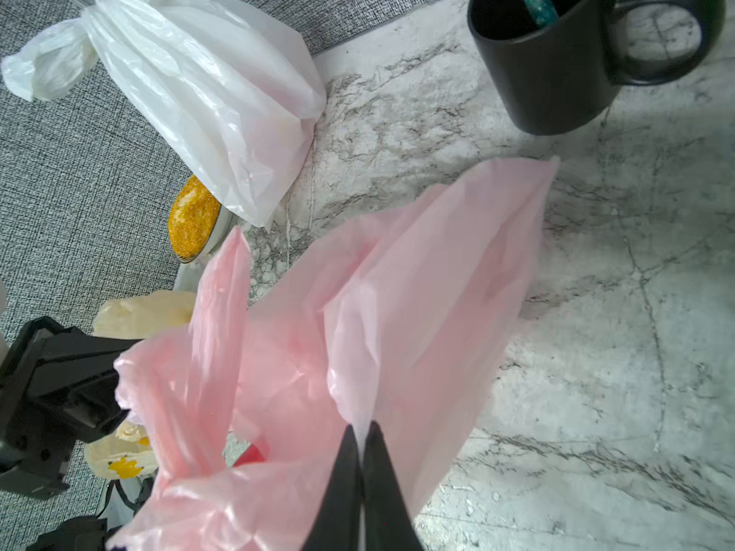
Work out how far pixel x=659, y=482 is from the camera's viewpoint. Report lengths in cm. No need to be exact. 18 cm.
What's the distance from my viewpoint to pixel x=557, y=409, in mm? 212 mm.
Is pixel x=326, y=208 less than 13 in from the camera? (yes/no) No.
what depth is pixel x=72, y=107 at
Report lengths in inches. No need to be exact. 23 in.
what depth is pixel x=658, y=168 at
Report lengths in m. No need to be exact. 0.20 m.
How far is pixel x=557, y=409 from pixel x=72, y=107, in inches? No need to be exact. 35 in.
